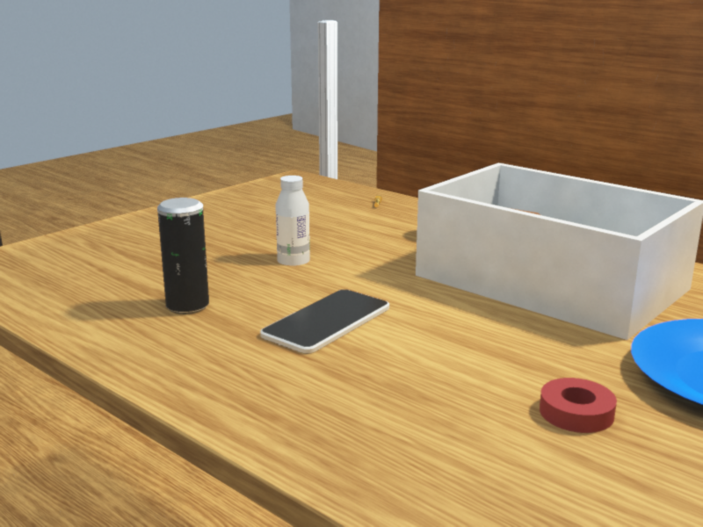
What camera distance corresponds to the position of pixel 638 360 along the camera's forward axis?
82.5cm

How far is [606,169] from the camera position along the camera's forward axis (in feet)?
4.894

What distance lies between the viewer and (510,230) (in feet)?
3.211

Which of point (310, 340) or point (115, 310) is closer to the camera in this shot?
point (310, 340)

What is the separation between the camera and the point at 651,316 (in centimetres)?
96.0

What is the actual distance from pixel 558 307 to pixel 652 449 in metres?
0.275

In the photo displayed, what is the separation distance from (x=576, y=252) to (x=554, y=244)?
0.028 metres

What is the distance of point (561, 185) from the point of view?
1130 millimetres

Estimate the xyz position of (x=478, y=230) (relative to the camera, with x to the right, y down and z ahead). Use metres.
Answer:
(0.159, -0.041, 1.010)

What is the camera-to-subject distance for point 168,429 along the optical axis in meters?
0.749

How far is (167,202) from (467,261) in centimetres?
38.3

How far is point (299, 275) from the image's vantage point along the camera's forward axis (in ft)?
3.600

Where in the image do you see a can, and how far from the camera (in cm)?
[184,255], 94.6 cm

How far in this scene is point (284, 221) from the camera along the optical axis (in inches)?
43.73

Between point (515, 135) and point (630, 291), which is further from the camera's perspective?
point (515, 135)

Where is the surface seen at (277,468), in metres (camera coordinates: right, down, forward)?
(-0.063, 0.175, 0.684)

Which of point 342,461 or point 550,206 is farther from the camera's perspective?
point 550,206

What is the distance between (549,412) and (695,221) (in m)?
0.401
